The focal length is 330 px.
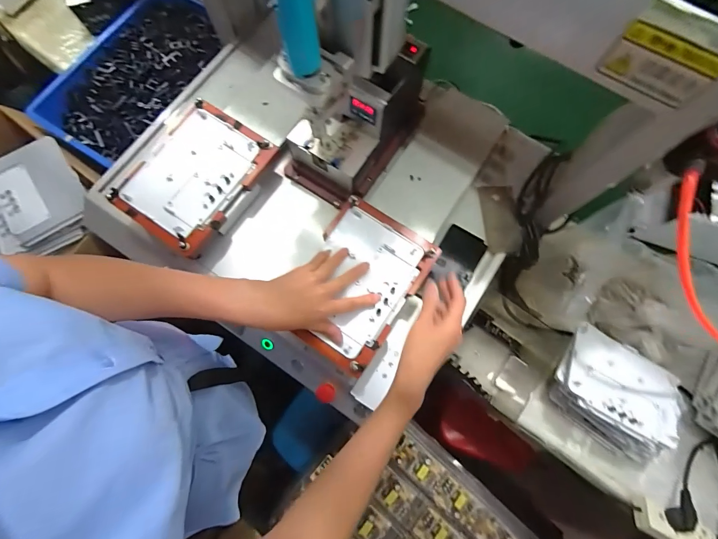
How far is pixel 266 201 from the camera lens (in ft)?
1.865

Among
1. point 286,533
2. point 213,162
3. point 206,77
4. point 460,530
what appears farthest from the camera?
point 460,530

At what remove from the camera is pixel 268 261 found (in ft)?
1.830

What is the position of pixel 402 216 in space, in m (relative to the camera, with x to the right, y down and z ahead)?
(0.070, -0.087, 0.539)

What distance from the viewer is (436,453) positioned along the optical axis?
764 mm

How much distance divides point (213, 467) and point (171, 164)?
0.438m

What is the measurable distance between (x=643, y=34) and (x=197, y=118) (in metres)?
0.557

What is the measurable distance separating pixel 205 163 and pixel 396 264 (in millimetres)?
334

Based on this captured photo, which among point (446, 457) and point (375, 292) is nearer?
point (375, 292)

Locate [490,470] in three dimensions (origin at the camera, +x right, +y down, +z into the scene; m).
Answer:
(0.417, 0.638, 1.061)

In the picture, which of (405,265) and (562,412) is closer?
(405,265)

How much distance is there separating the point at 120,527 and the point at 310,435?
685 mm

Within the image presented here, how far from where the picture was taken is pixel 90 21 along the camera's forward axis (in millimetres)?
779

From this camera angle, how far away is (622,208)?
502mm

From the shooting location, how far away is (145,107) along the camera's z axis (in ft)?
2.327

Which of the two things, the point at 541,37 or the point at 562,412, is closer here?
the point at 541,37

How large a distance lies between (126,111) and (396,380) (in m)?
0.780

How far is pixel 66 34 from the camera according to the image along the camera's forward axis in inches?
34.20

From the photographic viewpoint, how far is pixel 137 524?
209 mm

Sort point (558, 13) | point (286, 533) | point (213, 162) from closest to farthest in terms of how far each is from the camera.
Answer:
point (286, 533) < point (558, 13) < point (213, 162)

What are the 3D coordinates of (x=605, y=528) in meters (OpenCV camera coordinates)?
(0.568, 0.594, 0.766)

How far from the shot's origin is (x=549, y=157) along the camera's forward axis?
55.3 cm

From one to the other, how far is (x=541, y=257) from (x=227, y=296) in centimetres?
49.8
